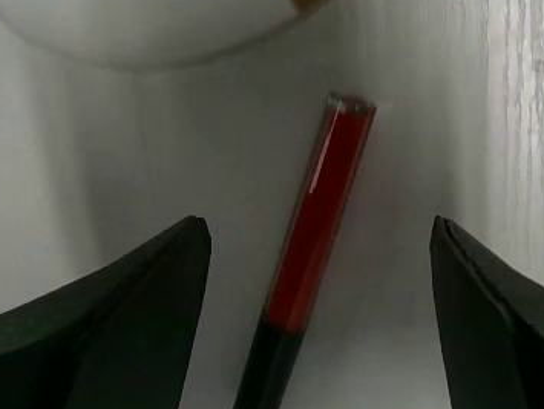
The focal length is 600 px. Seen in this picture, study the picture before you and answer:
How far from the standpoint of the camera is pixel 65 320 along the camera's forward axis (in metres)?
0.088

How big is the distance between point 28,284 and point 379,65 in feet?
0.413

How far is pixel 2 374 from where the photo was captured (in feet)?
0.215

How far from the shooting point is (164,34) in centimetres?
14.0

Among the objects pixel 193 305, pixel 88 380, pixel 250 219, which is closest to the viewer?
pixel 88 380

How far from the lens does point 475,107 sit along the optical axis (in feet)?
0.485

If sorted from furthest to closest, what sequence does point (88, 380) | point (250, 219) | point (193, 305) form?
point (250, 219) > point (193, 305) > point (88, 380)

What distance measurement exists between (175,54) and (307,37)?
3.3 centimetres

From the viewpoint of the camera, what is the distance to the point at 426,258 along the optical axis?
0.164 meters

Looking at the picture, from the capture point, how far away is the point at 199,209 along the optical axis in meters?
0.174

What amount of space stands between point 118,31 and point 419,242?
0.308 feet

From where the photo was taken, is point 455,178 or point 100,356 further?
point 455,178

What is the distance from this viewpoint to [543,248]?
156 mm

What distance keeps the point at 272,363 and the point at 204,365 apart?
0.026 m

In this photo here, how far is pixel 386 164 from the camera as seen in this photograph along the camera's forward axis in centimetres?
15.8

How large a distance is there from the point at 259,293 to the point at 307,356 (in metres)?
0.024

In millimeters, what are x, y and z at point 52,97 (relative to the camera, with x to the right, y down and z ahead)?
(-60, -30, 173)

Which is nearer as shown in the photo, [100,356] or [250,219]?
[100,356]

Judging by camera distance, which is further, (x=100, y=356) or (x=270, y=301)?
(x=270, y=301)

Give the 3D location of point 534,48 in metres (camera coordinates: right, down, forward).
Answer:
(0.065, -0.039, 0.140)

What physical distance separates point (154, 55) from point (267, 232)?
5.7cm

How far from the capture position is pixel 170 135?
169mm

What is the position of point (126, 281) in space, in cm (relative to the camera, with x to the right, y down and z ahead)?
(-2.4, 1.3, 10.5)
